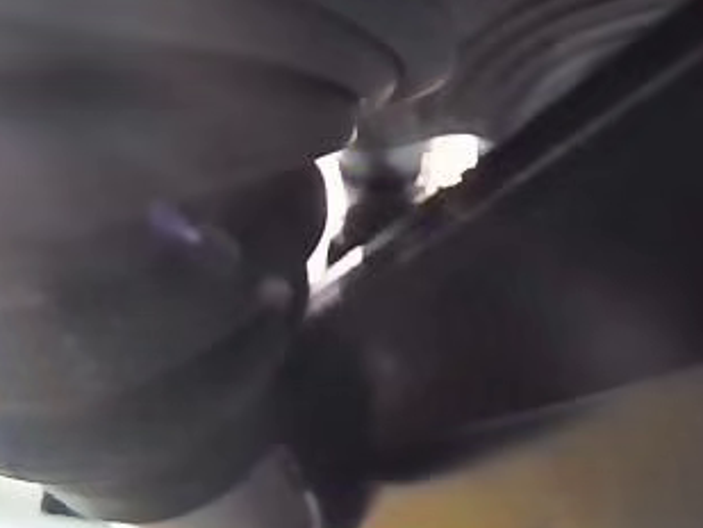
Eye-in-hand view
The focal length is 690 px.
[request] Please tell me the depth of pixel column 672, row 205 as seen from the camera. Measure in millimetres.
[reply] 73 millimetres
[request] Pixel column 519, row 187 — depth, in millimetres?
[reply] 83 millimetres
[request] What distance separates pixel column 123, row 210 from pixel column 155, row 167, in millimetres?
[reply] 5 millimetres
[request] Between pixel column 101, row 326 and pixel column 672, row 205, how far is it, in millimetres?
[reply] 61 millimetres
[request] How far are pixel column 685, row 119 and pixel column 615, row 440 from each other, in millimetres?
[reply] 40 millimetres
